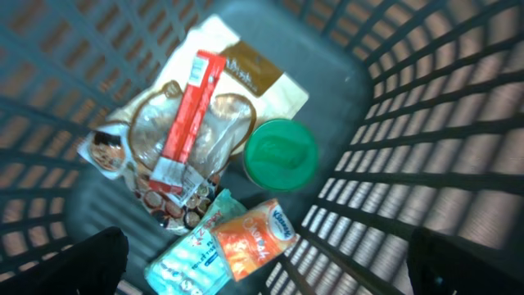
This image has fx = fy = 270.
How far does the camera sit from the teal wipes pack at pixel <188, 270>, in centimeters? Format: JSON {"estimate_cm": 27.5}
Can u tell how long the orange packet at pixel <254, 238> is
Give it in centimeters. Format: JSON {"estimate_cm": 7.5}
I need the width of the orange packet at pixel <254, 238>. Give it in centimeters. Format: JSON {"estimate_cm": 5.0}
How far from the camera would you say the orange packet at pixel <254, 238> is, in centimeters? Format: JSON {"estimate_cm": 25.6}
